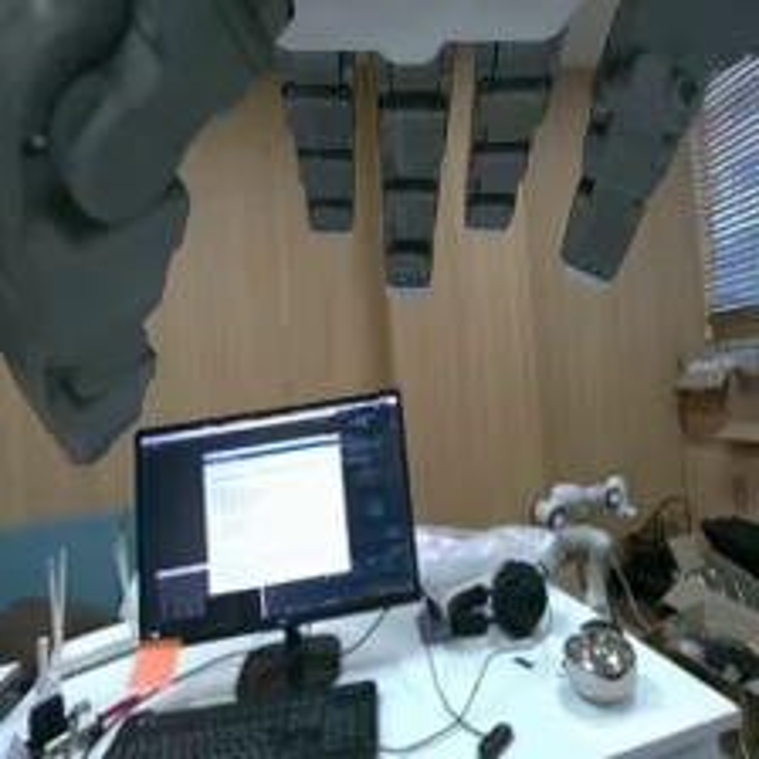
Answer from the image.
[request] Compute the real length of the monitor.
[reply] about 536 millimetres
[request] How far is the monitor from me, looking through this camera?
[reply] about 934 millimetres
